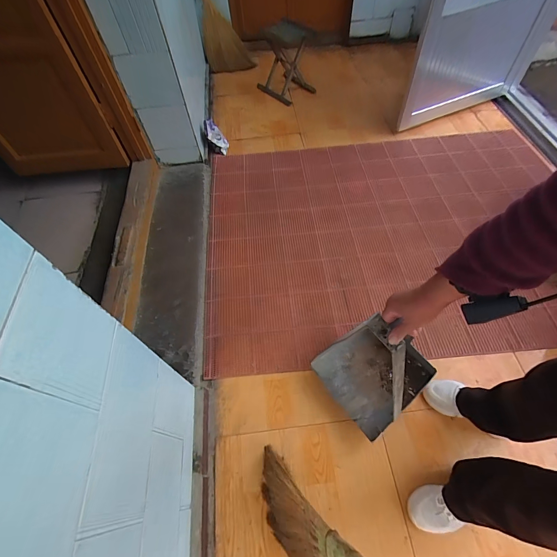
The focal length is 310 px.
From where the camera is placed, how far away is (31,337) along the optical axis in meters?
0.35

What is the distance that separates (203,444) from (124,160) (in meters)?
1.29

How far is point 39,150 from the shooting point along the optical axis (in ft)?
4.49

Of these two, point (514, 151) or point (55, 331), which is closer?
point (55, 331)

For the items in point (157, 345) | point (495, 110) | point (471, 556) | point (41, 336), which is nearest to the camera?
point (41, 336)

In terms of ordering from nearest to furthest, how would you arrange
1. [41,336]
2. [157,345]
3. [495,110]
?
1. [41,336]
2. [157,345]
3. [495,110]

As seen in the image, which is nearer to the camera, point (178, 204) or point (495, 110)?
point (178, 204)

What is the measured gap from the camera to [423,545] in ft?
2.53

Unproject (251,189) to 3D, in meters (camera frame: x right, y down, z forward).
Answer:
(-0.134, -0.434, 1.513)

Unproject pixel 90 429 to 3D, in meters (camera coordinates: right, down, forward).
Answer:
(-0.269, 0.216, 0.445)

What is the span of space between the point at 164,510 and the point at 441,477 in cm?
72.0

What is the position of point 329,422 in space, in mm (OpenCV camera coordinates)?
(153, 435, 933)

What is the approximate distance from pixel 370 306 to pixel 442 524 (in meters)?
0.64

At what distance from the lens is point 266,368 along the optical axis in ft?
3.41

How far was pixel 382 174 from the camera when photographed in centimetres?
148.9

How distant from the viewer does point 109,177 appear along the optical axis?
57.85 inches

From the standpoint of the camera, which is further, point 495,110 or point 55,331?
point 495,110

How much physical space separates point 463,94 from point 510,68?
25.6cm

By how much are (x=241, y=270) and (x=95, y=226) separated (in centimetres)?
72.5

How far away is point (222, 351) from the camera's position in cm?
106.7

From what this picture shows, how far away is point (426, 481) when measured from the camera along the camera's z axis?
0.85 metres

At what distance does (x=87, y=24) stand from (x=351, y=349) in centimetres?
143.6

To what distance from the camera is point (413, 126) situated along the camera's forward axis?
1.62 m
